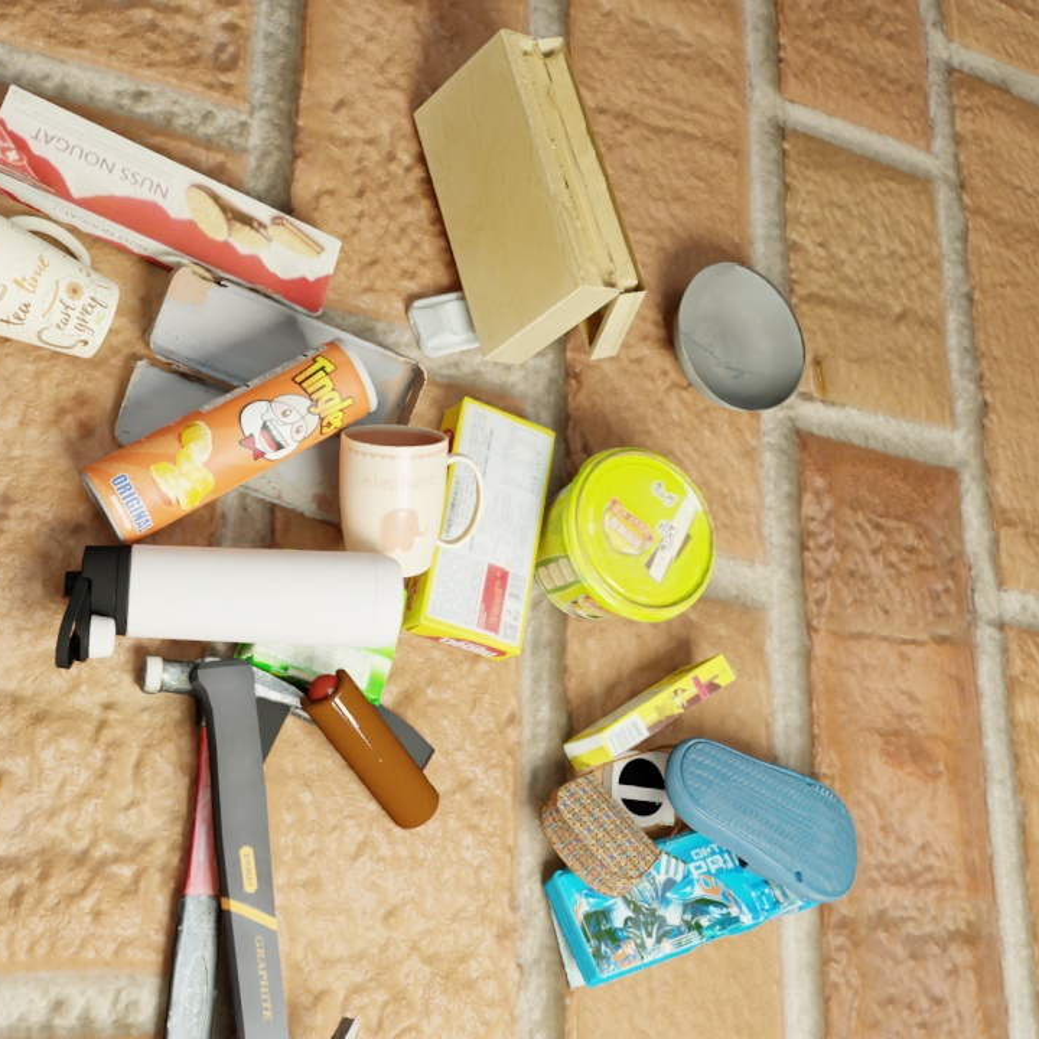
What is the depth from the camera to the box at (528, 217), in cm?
112.3
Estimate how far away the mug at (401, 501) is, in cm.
100.5
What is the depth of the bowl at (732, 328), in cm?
125.3
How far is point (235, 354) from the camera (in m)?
0.991
